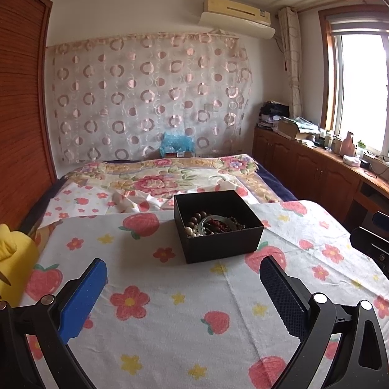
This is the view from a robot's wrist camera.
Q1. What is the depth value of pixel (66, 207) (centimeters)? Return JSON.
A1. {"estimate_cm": 76.1}

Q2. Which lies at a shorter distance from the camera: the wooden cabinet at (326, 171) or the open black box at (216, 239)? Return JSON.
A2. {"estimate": "open black box"}

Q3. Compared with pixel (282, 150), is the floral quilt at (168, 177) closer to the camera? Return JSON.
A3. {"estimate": true}

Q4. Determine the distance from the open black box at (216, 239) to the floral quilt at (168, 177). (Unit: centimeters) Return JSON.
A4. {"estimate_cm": 101.4}

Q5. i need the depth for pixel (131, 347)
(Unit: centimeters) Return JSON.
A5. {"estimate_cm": 15.8}

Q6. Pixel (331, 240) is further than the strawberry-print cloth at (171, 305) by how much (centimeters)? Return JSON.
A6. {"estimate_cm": 11.6}

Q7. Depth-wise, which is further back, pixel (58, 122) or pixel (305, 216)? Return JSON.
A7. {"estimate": "pixel (58, 122)"}

